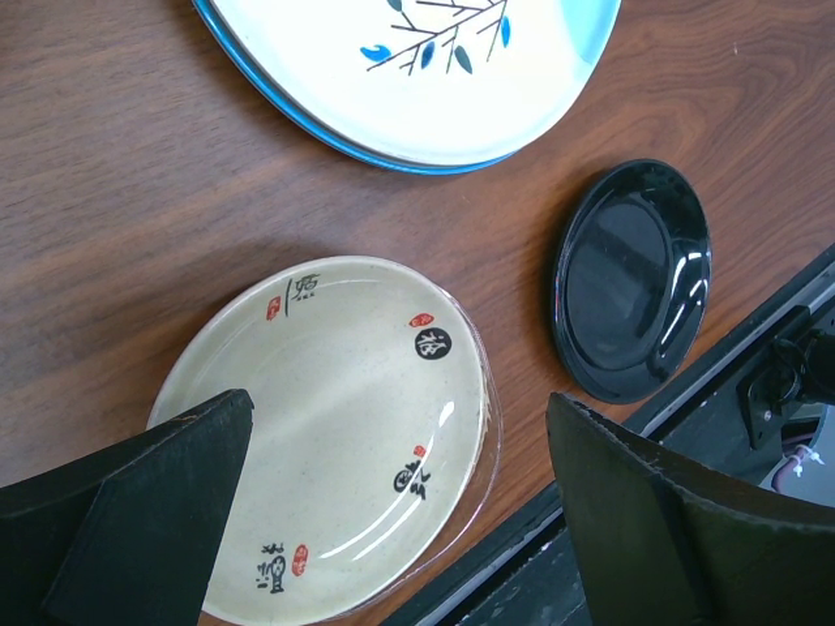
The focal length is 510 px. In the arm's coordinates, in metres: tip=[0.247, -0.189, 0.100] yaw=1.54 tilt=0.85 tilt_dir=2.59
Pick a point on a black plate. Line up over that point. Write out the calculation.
Black plate: pixel (633, 261)
Where the gripper would land: (318, 356)
Gap right in the image ≈ 0.217 m
Gap up in the image ≈ 0.038 m
Image right, in the arm's axes = (cos(yaw), sin(yaw)) = (cos(1.54), sin(1.54)) = (0.031, 1.000)
Image up, in the arm's axes = (-sin(yaw), cos(yaw)) = (-1.000, 0.031)
Move = gap right × image right + gap up × image up = 0.217 × (0.031, 1.000) + 0.038 × (-1.000, 0.031) = (-0.031, 0.218) m
Target = tip + move = (0.247, -0.189) + (-0.031, 0.218) = (0.216, 0.029) m
Distance to move = √((-0.031)² + 0.218²) = 0.220 m
Already lined up (within 0.02 m)? 0.220 ≥ 0.02, so no
